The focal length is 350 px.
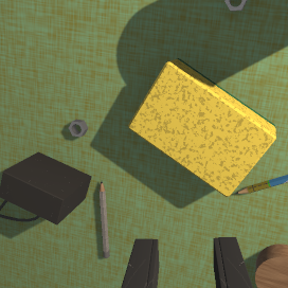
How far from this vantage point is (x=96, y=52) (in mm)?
348

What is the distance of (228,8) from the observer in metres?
0.29

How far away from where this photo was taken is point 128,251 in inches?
16.20

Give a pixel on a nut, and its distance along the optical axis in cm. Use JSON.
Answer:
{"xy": [229, 0], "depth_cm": 28.4}

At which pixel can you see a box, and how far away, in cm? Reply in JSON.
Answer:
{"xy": [45, 186], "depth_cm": 35.5}

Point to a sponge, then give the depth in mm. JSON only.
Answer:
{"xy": [202, 126], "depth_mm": 298}

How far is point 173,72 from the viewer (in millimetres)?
292

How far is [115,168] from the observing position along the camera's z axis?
383 millimetres

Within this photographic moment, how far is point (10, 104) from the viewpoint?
40.2 cm

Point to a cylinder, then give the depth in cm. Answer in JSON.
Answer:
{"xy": [282, 273], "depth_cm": 33.1}

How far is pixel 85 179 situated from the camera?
38.6 cm

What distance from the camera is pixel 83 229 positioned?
1.388 feet
